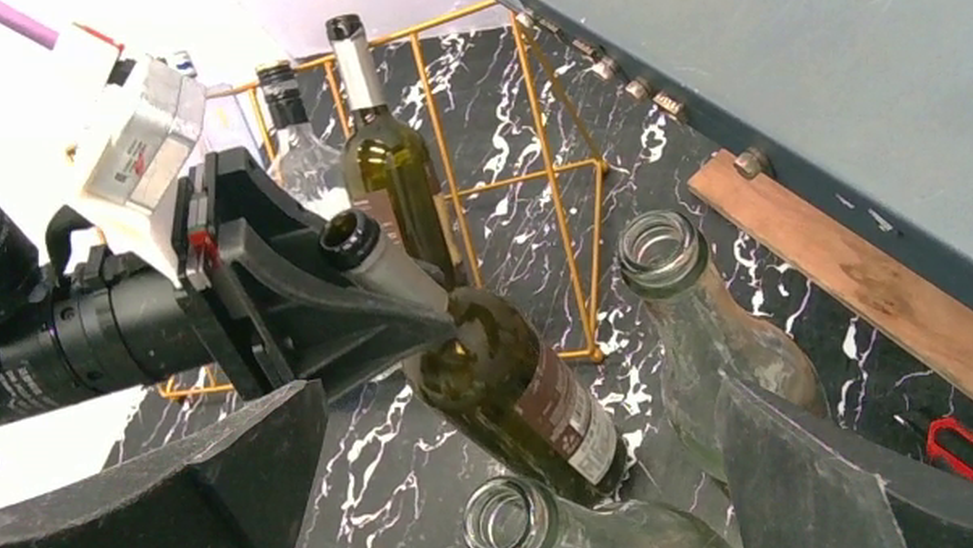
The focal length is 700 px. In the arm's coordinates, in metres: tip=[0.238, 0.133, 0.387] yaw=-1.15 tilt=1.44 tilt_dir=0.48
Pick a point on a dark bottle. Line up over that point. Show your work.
Dark bottle: at (521, 393)
Going straight down, the gripper lands at: (636, 490)
Gap right in the picture ≈ -0.095 m
Gap up in the picture ≈ 0.098 m
Picture right, in the arm's axes = (cos(yaw), sin(yaw)) = (cos(-1.15), sin(-1.15)) = (0.408, -0.913)
Picture up, in the arm's axes = (-sin(yaw), cos(yaw)) = (0.913, 0.408)
Move = gap right · picture right + gap up · picture up = -0.095 · (0.408, -0.913) + 0.098 · (0.913, 0.408) = (0.051, 0.127) m
New position = tip + move = (0.238, 0.133) + (0.051, 0.127) = (0.289, 0.260) m
Length of the move = √(0.051² + 0.127²) = 0.137 m
Lined up before moving (within 0.02 m)? 0.137 ≥ 0.02, so no
